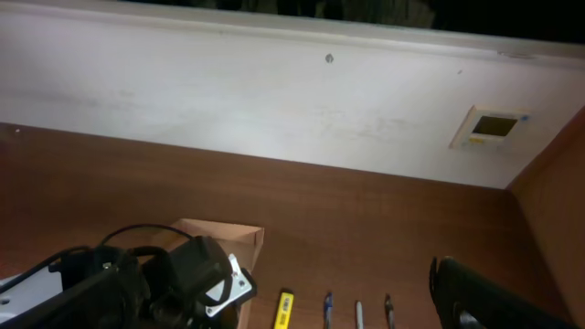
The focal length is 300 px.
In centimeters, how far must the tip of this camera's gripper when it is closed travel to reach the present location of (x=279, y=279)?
59.0

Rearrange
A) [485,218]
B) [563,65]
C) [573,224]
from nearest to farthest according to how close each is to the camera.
[563,65], [573,224], [485,218]

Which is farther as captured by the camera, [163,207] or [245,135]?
[245,135]

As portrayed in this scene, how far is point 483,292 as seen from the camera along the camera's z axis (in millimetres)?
71

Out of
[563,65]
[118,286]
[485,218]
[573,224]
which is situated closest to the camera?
[118,286]

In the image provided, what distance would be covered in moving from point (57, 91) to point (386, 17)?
89.5 cm

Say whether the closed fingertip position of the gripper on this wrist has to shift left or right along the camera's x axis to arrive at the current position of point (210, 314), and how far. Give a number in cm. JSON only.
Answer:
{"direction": "left", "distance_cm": 10.6}

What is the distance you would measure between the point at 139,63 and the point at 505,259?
1.003 metres

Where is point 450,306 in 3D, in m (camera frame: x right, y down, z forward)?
(0.046, 0.041, 0.085)

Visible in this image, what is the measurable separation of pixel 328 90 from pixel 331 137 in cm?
14.5

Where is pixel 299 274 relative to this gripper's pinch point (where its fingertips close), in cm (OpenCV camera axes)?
(2.1, 20.9, 55.7)

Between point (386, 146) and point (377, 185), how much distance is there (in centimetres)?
11.6

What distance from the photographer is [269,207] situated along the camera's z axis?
0.770 m

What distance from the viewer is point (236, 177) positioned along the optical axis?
2.746ft

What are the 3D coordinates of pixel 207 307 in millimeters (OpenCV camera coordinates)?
(-110, 191, 394)

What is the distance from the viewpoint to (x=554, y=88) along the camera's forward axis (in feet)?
2.036

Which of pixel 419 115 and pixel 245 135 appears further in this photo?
pixel 245 135

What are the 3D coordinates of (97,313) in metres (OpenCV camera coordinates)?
(-0.047, 0.037, 0.072)

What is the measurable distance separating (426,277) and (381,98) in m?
0.420

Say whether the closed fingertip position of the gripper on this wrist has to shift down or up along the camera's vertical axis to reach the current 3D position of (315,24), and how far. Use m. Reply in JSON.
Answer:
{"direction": "up", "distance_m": 0.338}

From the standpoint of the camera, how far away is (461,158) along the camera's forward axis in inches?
31.16

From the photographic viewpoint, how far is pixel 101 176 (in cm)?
81.5

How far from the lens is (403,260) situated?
686 mm

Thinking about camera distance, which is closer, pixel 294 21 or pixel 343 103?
pixel 294 21

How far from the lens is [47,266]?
0.873ft

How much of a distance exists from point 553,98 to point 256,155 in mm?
731

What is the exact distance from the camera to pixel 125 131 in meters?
0.903
